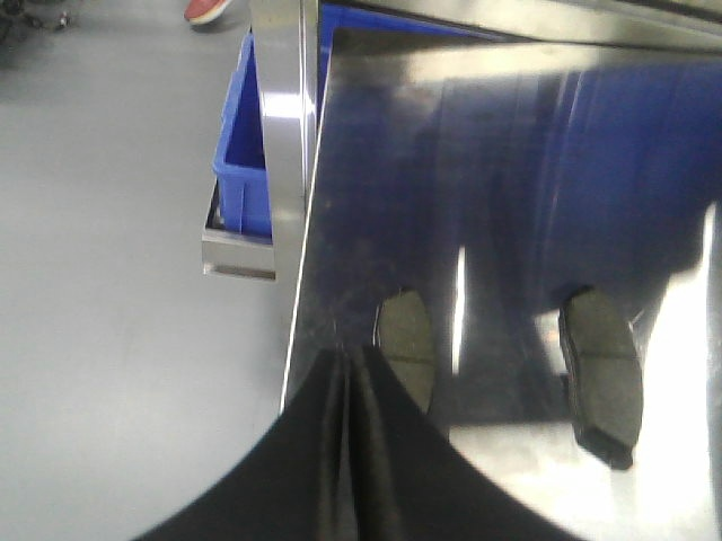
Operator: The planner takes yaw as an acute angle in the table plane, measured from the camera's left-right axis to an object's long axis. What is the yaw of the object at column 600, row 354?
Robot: ~84°
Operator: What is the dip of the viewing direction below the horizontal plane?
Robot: ~54°
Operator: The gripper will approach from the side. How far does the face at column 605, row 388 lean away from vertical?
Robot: ~85°
